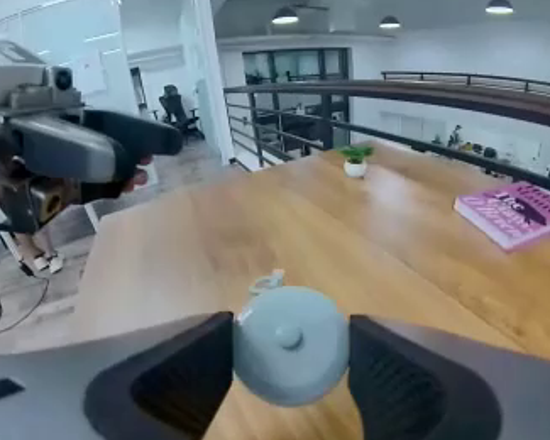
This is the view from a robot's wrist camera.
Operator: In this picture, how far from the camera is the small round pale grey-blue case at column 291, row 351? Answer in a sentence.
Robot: From where the picture was taken, the small round pale grey-blue case at column 291, row 351 is about 0.099 m away.
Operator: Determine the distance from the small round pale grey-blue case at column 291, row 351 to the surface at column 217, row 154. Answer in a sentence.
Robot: A string stretched from the small round pale grey-blue case at column 291, row 351 to the surface at column 217, row 154 would measure 3.597 m.
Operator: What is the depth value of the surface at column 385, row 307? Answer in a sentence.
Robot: The camera sees the surface at column 385, row 307 at a depth of 0.329 m.
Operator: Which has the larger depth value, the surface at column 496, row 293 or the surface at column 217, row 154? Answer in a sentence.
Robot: Of the two, the surface at column 496, row 293 and the surface at column 217, row 154, the farther is the surface at column 217, row 154.
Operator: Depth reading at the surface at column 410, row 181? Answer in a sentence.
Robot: The surface at column 410, row 181 lies at roughly 0.611 m from the camera.
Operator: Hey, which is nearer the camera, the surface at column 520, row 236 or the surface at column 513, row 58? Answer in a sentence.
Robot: Of the surface at column 520, row 236 and the surface at column 513, row 58, the camera is closer to the surface at column 520, row 236.
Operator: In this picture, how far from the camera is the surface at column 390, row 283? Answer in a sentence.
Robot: Measured from the camera, the surface at column 390, row 283 is 0.361 m away.
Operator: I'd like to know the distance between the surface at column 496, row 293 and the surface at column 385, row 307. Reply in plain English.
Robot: Straight-line distance, the surface at column 496, row 293 to the surface at column 385, row 307: 0.174 m.
